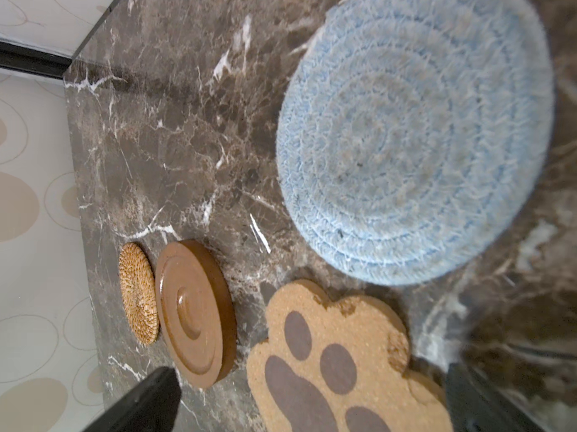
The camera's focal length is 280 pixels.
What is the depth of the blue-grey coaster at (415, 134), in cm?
10.7
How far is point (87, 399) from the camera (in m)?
0.55
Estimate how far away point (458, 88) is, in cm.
8.8
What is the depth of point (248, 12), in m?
0.15
